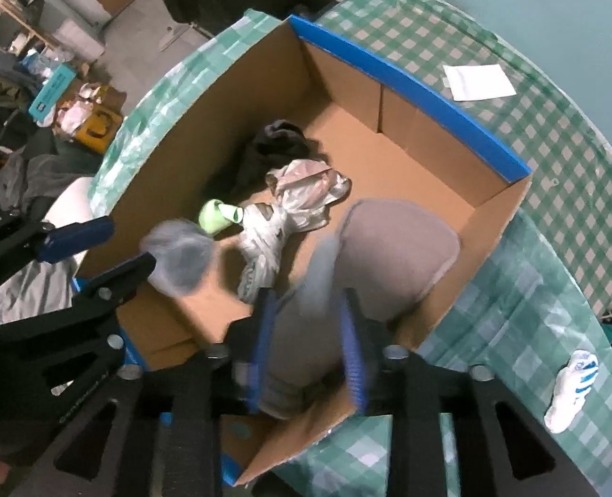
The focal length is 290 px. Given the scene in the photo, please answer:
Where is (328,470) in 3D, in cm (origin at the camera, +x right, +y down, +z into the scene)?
(2.5, 24.7, 25.1)

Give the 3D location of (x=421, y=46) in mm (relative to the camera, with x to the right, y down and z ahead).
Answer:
(323, -550, 613)

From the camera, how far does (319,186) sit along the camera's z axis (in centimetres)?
25.6

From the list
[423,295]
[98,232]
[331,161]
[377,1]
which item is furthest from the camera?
[377,1]

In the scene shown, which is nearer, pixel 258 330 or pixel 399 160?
pixel 258 330

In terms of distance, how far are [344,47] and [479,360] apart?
12.00 inches

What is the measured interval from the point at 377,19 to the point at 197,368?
0.928 meters

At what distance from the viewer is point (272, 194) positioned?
0.903 feet

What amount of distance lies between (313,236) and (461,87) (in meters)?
0.629

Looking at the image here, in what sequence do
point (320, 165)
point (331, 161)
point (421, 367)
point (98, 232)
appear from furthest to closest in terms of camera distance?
1. point (331, 161)
2. point (320, 165)
3. point (98, 232)
4. point (421, 367)

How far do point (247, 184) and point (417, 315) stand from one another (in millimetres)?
192

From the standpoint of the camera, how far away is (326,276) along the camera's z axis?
206 millimetres

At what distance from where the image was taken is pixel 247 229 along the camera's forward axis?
252 millimetres

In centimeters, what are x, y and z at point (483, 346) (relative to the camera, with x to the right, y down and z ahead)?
(17.3, 10.0, 23.5)

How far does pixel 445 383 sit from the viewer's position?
0.071 meters

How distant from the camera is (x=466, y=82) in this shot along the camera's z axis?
57.2 centimetres

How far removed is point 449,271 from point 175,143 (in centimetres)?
23.0

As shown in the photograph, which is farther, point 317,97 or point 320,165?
point 317,97

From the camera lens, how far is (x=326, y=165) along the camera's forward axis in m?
0.259

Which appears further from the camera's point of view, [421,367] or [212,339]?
[212,339]

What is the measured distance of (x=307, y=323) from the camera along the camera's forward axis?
194 mm

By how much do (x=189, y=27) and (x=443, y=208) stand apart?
5.846 feet

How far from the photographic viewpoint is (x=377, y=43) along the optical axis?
64.0 cm
